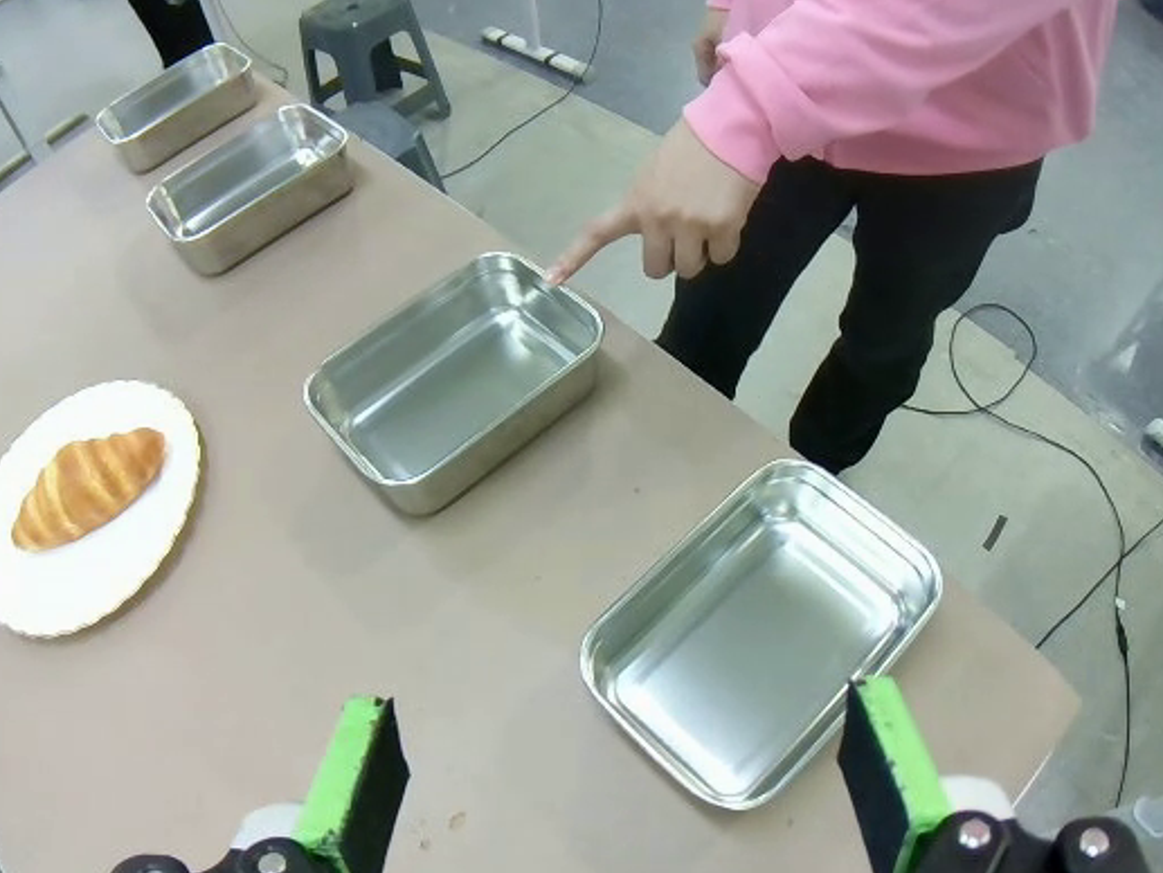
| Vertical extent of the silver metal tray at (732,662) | 1.8 inches |
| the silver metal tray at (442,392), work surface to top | 2.0 inches |
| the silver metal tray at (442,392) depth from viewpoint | 22.5 inches |
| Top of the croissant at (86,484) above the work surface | 1.7 inches |
